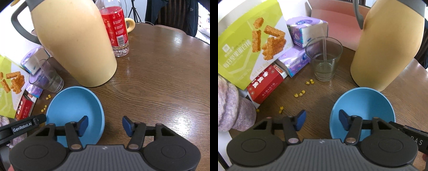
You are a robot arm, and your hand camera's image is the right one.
Tell me how far into the scene the blue bowl at (366,105) sits, measured from the camera. Give it in metres.

0.233 m

how far away is the spot at (284,49) from the camera in this shot
Give it in metres.

0.255 m

Roughly how far is the blue bowl at (366,105) from the tall yellow kettle at (387,49) in the actual scene (metres)?

0.147 m

Quick check: how far is the red box at (266,83) from the green snack box at (248,49) (metres)?

0.103 m

